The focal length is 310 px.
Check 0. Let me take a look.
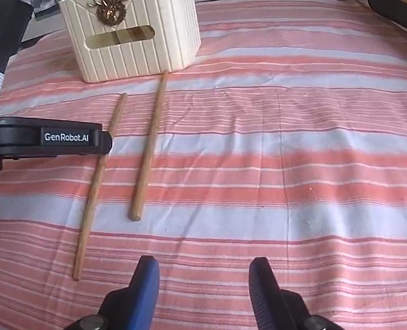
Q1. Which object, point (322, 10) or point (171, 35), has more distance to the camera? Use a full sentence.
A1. Between point (171, 35) and point (322, 10), the one that lies farther from the camera is point (322, 10).

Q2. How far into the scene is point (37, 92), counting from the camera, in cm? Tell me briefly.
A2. The range from the camera to point (37, 92) is 41.7 cm.

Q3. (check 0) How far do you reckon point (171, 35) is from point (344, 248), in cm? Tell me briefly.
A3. The Euclidean distance from point (171, 35) to point (344, 248) measures 30.4 cm.

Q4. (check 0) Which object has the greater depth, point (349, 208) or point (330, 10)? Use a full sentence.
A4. Between point (349, 208) and point (330, 10), the greater distance from the camera belongs to point (330, 10).

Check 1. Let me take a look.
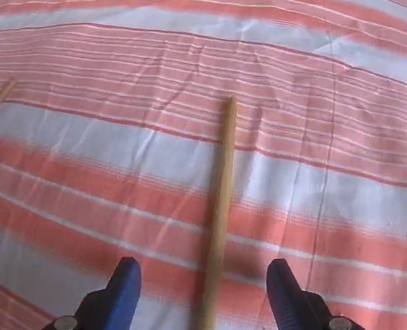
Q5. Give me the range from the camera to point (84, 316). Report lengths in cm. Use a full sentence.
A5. Relative to the camera, point (84, 316) sits at a depth of 7.7 cm.

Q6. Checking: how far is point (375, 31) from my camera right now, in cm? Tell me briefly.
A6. The camera depth at point (375, 31) is 19.8 cm.

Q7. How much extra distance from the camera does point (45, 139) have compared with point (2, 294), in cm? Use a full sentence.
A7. How much farther point (45, 139) is than point (2, 294) from the camera: 4.4 cm.

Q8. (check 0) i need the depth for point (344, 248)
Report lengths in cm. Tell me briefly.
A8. Measured from the camera, point (344, 248) is 16.0 cm away.

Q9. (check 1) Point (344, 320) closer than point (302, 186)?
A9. yes

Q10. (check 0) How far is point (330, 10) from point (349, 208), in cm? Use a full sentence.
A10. In the real scene, point (330, 10) and point (349, 208) are separated by 55.4 cm, point to point.

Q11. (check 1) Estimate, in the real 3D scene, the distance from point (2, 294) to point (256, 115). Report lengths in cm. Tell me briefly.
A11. From point (2, 294) to point (256, 115) it is 16.7 cm.

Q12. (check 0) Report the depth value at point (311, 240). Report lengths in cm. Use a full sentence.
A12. As far as I can tell, point (311, 240) is 16.9 cm from the camera.

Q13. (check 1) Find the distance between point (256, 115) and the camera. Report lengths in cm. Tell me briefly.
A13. Point (256, 115) sits 16.8 cm from the camera.

